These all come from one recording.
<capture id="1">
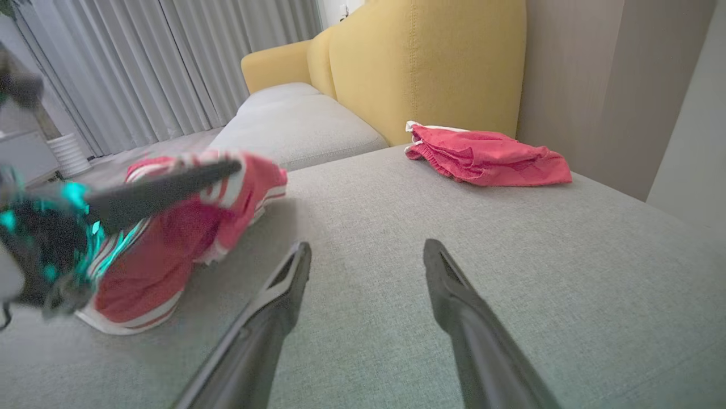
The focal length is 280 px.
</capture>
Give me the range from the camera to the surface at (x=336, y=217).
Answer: 0.3 m.
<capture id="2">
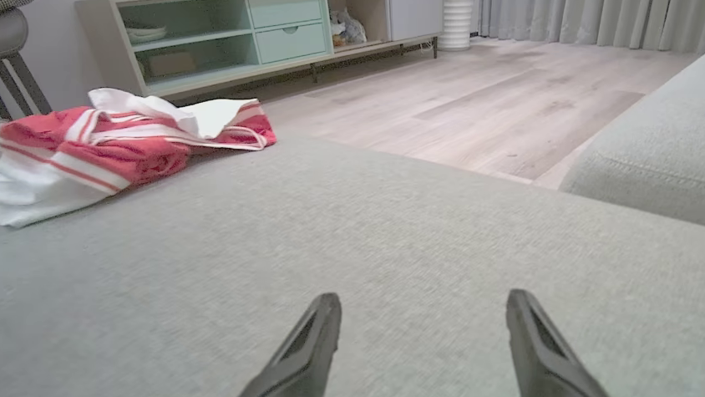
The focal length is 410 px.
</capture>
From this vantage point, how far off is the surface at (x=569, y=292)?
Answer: 0.2 m.
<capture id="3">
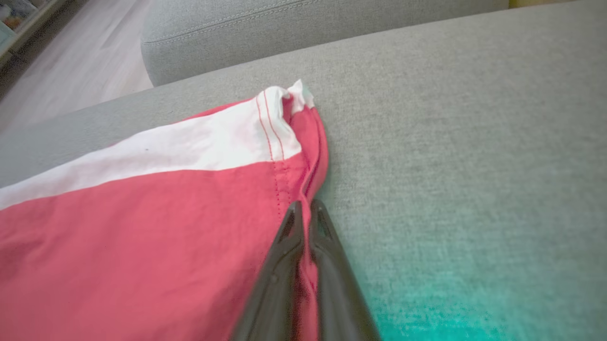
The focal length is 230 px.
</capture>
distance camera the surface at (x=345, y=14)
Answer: 0.3 m.
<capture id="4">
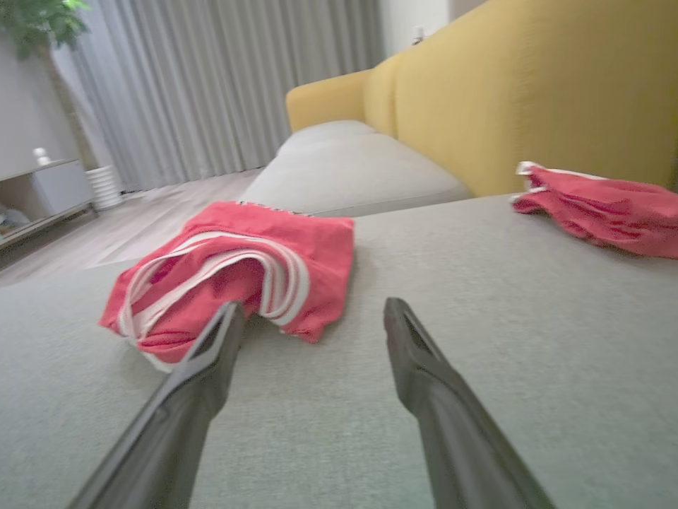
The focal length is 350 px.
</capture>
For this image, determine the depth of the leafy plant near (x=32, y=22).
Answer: 2.5 m.
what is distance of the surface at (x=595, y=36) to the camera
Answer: 0.6 m.
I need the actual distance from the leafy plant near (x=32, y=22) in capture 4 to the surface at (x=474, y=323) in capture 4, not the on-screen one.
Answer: 3.8 m.
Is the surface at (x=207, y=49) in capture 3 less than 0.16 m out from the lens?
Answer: No.
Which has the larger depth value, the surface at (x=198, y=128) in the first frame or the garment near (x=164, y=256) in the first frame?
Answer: The surface at (x=198, y=128) in the first frame.
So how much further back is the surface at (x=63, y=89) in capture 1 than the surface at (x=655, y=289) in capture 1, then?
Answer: 2.7 m.
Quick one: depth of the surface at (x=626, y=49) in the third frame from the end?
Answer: 2.9 m.
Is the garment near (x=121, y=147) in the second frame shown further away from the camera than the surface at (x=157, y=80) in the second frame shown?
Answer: No.
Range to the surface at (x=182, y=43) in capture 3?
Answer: 0.3 m.
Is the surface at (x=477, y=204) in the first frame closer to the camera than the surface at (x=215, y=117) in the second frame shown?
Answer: Yes.
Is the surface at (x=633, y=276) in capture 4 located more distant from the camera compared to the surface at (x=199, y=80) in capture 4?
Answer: No.
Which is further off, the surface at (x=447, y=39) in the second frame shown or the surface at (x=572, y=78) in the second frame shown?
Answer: The surface at (x=447, y=39) in the second frame shown.
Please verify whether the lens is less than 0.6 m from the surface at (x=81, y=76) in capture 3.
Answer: No.
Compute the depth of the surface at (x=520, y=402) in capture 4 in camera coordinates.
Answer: 0.2 m.
